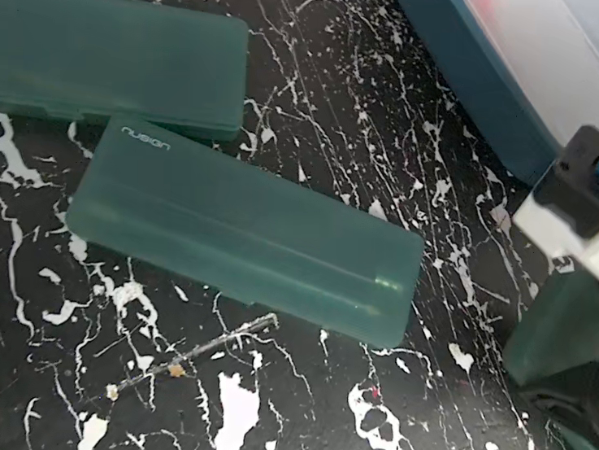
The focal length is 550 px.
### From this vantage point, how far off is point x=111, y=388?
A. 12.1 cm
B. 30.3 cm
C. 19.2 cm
B.

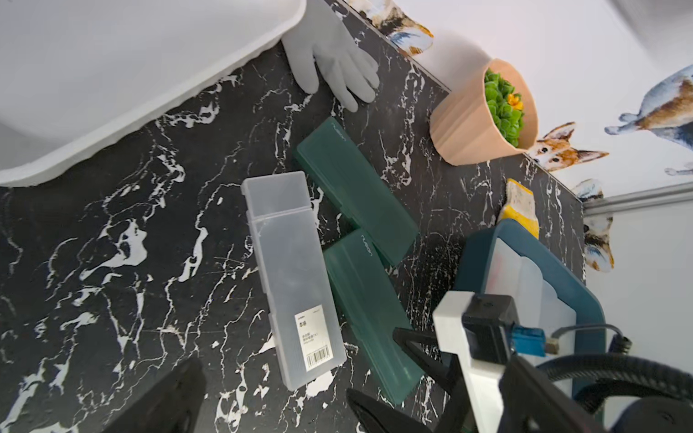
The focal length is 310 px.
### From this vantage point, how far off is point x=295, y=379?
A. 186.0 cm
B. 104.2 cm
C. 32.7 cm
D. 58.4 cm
C.

